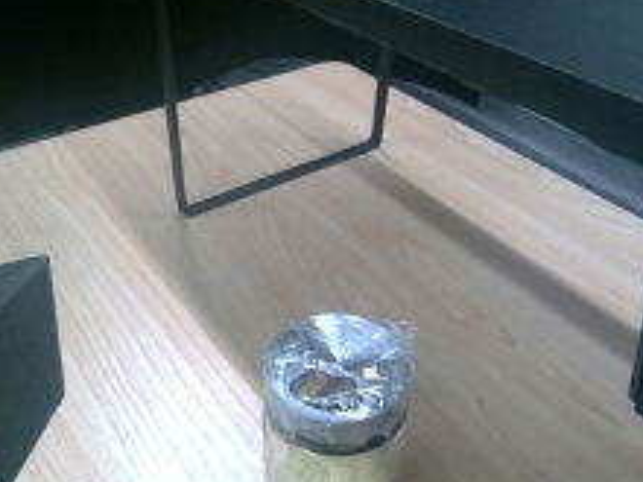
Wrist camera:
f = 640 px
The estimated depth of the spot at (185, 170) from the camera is 60 cm.
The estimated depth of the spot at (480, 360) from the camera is 41 cm.
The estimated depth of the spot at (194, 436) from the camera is 36 cm.
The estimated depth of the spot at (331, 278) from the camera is 48 cm.
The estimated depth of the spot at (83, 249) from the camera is 50 cm.
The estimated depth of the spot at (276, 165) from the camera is 61 cm.
